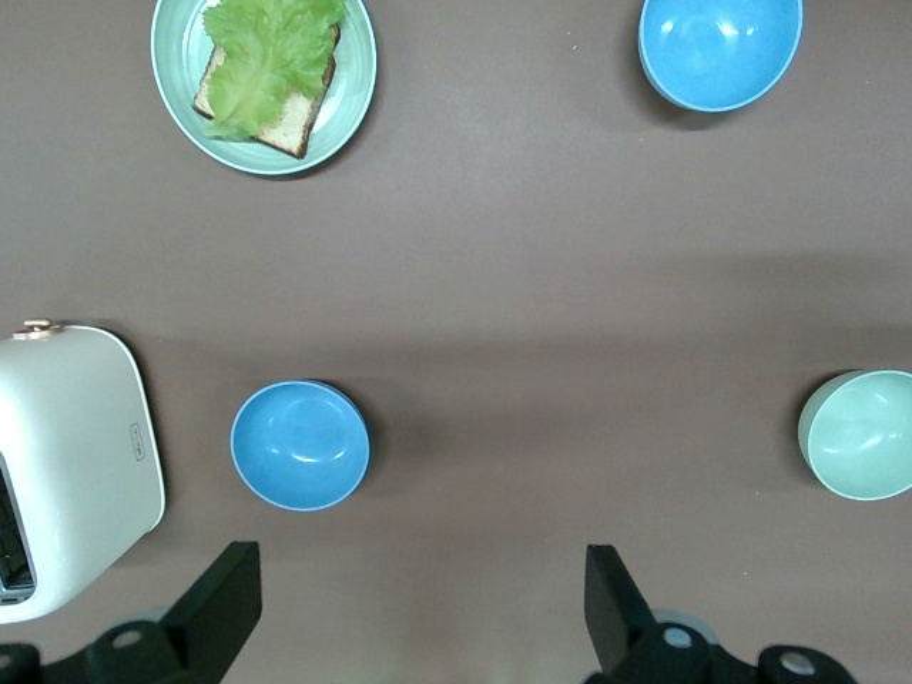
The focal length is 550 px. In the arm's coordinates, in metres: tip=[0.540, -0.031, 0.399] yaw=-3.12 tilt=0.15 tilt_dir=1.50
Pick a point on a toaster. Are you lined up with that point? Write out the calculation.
Toaster: at (80, 469)
Where the gripper would land: (455, 313)
Gap right in the picture ≈ -0.322 m
Gap up in the picture ≈ -0.107 m
Picture right, in the arm's axes = (cos(yaw), sin(yaw)) = (cos(-3.12), sin(-3.12)) = (-1.000, -0.022)
Picture up, in the arm's axes = (-sin(yaw), cos(yaw)) = (0.022, -1.000)
Move = gap right · picture right + gap up · picture up = -0.322 · (-1.000, -0.022) + (-0.107) · (0.022, -1.000) = (0.320, 0.114) m
Goal = tip + move = (0.540, -0.031) + (0.320, 0.114) = (0.860, 0.083) m
Distance to move = √(0.320² + 0.114²) = 0.340 m
Lined up (within 0.02 m)? 0.340 ≥ 0.02, so no
